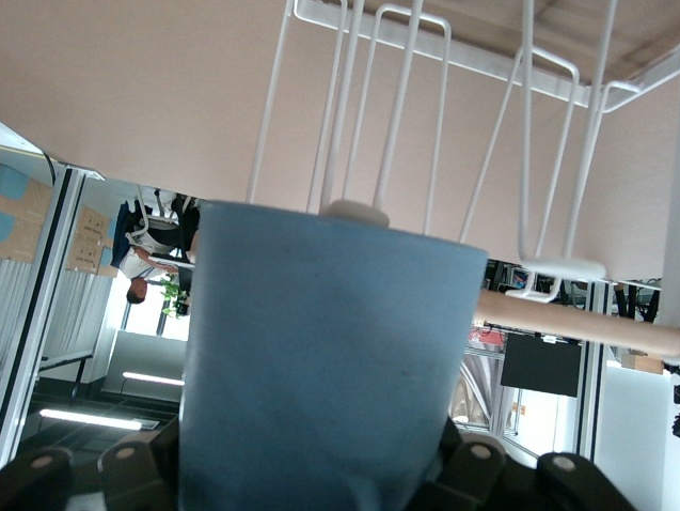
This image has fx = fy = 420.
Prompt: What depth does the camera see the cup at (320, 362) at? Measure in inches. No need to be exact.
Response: That's 3 inches.

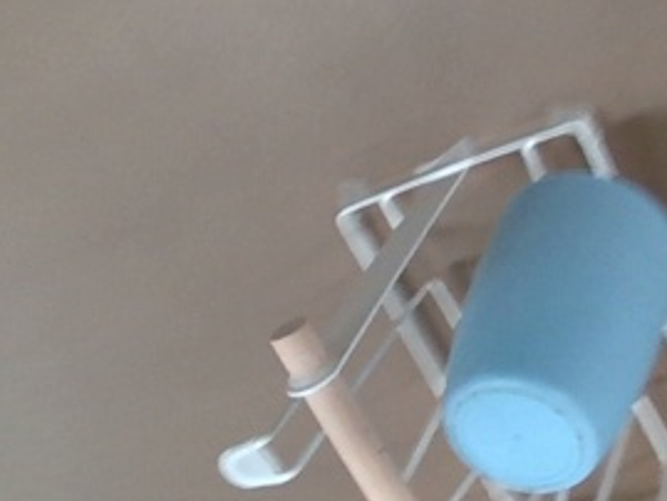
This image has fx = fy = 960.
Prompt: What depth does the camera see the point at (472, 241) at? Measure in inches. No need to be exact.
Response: That's 18 inches.

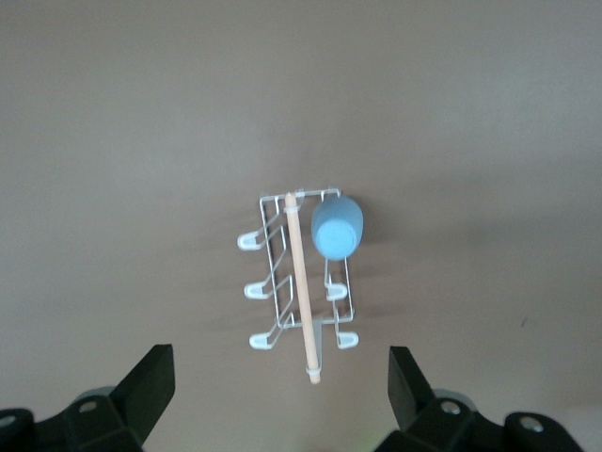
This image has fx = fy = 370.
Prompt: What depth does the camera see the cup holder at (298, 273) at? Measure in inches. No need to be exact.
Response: That's 18 inches.

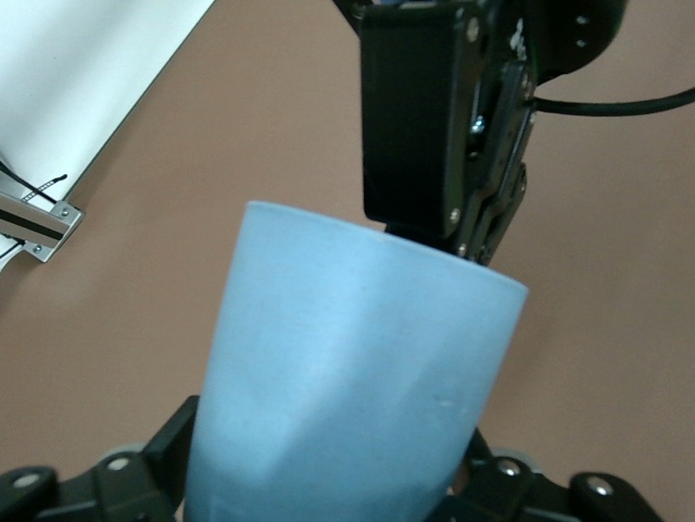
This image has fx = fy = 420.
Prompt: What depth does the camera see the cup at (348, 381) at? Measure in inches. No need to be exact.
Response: That's 3 inches.

